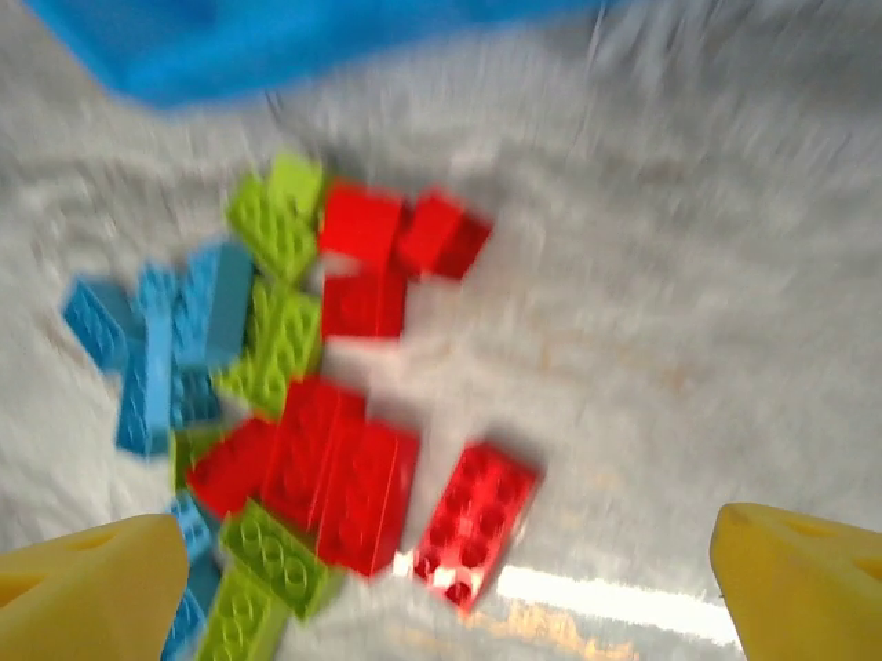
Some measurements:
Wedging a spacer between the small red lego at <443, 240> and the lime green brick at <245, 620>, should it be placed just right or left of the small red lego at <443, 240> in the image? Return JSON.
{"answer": "left"}

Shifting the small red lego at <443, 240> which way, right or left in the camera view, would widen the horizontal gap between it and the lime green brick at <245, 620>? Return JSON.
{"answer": "right"}

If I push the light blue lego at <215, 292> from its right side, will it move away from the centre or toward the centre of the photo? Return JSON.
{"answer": "away from the centre"}

